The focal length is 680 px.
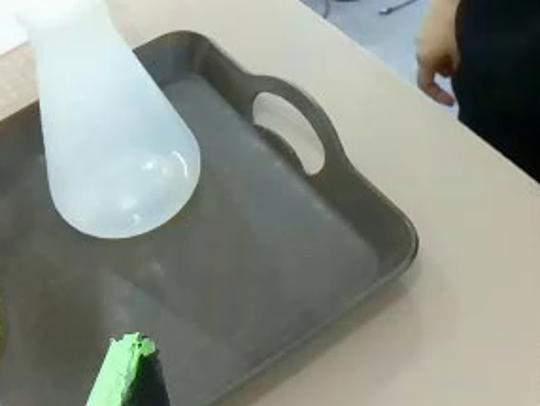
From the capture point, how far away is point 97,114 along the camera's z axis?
0.378 m

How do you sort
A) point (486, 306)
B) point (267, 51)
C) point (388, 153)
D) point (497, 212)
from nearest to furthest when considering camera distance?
point (486, 306), point (497, 212), point (388, 153), point (267, 51)

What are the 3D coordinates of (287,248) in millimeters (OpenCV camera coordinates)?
(11, 28, 426)

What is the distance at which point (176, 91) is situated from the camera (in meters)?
0.527

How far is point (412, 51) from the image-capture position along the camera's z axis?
184.1cm

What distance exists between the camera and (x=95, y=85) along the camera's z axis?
1.204ft

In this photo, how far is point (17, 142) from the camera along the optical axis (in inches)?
19.63

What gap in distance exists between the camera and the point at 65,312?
41.6cm

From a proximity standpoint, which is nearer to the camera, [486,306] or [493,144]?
[486,306]

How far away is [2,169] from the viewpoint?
496 millimetres

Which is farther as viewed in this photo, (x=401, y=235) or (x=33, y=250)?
(x=33, y=250)

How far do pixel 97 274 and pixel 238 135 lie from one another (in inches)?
5.63

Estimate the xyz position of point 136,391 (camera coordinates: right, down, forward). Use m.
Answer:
(-0.026, 0.036, 0.125)

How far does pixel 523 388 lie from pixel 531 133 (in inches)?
9.99

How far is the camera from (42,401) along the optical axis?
1.243ft

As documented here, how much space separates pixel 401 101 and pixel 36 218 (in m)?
0.278

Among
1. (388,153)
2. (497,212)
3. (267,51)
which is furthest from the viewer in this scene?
(267,51)

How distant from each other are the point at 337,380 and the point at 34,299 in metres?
0.199

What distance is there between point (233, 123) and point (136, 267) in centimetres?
13.3

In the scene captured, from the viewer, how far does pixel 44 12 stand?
32.0cm

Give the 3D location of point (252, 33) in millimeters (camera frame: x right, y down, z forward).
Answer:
(-17, -143, 567)

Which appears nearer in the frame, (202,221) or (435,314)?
(435,314)
